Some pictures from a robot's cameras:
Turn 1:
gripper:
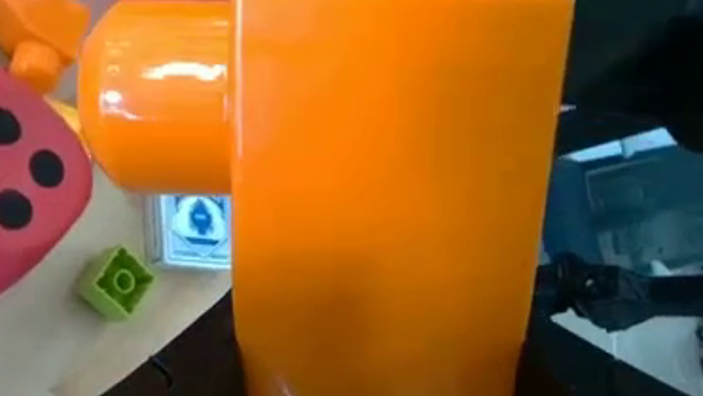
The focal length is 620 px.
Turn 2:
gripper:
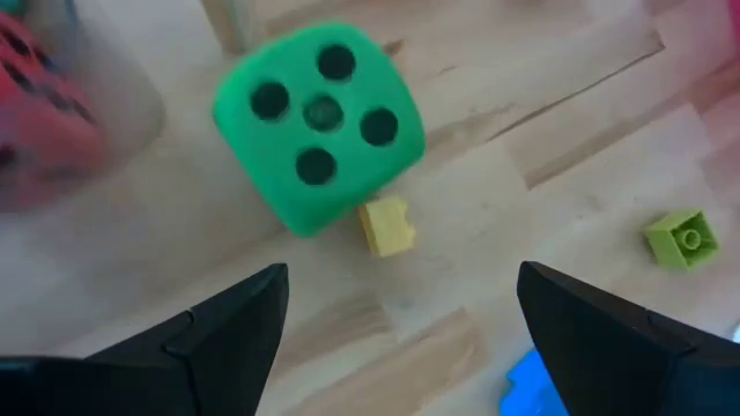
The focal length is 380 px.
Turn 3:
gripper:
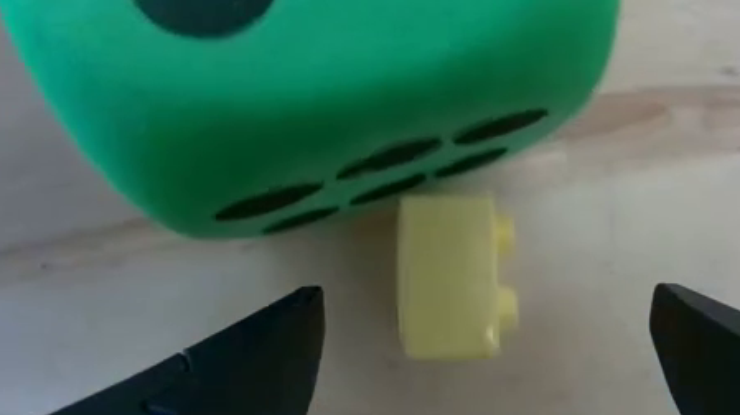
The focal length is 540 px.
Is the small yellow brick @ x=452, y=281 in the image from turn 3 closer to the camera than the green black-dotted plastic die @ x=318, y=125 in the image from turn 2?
Yes.
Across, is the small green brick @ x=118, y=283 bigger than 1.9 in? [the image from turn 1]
No.
